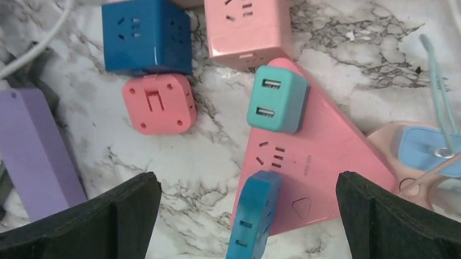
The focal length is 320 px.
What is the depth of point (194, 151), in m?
0.324
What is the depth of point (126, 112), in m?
0.344
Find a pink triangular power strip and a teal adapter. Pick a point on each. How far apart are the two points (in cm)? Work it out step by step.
Pink triangular power strip: at (328, 146), depth ≈ 22.9 cm
Teal adapter: at (280, 91), depth ≈ 19.4 cm
Gap across the image ≈ 5.1 cm
Depth gap = 22.9 − 19.4 = 3.5 cm
Total distance = √(gap across the image² + depth gap²) = √(5.1² + 3.5²) = 6.2 cm
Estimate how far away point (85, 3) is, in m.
0.345
